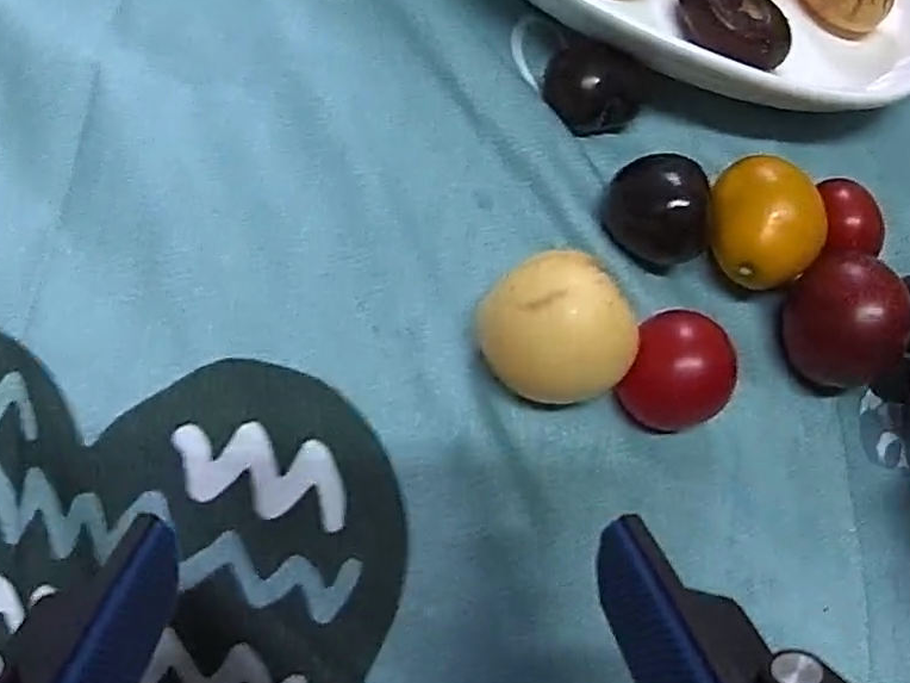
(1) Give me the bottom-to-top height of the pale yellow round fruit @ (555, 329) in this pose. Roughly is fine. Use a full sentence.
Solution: In this pose, the height of the pale yellow round fruit @ (555, 329) is 3 cm.
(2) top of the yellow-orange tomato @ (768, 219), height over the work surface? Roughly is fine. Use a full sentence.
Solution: Measured up from the work surface, the highest point of the yellow-orange tomato @ (768, 219) is at 3 cm.
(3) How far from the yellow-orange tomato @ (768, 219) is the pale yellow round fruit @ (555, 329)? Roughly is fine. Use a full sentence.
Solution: The pale yellow round fruit @ (555, 329) and the yellow-orange tomato @ (768, 219) are 8 cm apart.
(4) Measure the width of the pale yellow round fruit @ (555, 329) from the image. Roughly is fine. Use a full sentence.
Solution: The width of the pale yellow round fruit @ (555, 329) is 4 cm.
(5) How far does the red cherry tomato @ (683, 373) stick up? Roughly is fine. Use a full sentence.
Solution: The red cherry tomato @ (683, 373) stands 2 cm high.
